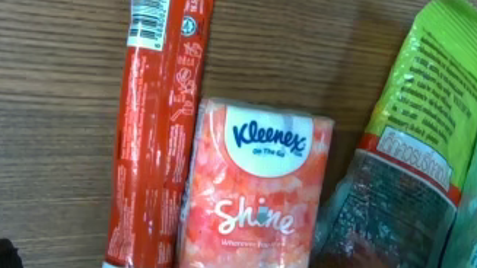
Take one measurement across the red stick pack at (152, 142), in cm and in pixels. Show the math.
Physical size ≈ 2.8 cm
Edge pixels: (115, 138), (189, 147)
Size in pixels = √((189 - 115)² + (147 - 138)²) = 75 px
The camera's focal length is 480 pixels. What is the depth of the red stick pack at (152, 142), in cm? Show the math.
Distance = focal length × physical size / size in pixels = 480 × 2.8 / 75 = 17.9 cm
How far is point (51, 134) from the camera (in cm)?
18.0
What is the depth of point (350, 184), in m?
0.21
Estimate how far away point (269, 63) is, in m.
0.21
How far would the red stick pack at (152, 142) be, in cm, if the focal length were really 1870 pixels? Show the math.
Distance = focal length × physical size / size in pixels = 1870 × 2.8 / 75 = 69.8 cm
